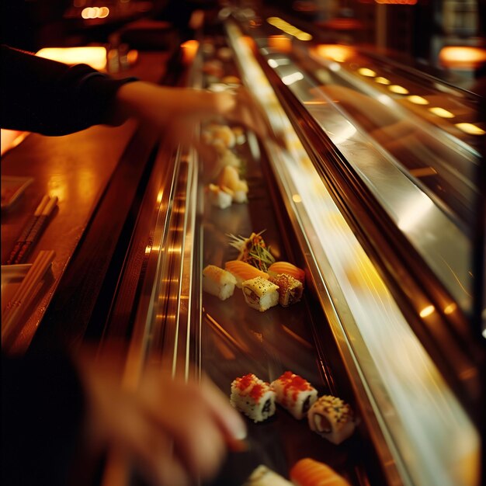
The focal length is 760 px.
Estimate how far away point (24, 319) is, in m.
0.692
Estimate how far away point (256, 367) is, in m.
0.729
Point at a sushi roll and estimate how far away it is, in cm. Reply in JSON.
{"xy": [331, 418], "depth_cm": 63.0}
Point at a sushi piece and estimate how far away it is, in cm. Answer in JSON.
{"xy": [253, 397], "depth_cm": 66.6}
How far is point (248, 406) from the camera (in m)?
0.671
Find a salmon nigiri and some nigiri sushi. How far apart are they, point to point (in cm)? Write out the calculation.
Salmon nigiri: at (243, 272), depth ~ 83.3 cm
Nigiri sushi: at (315, 474), depth ~ 61.3 cm
Difference across the image ~ 16.5 cm
Depth difference = 83.3 - 61.3 = 22.0 cm
Distance = sqrt(difference across the image**2 + depth difference**2) = sqrt(16.5**2 + 22.0**2) = 27.5 cm
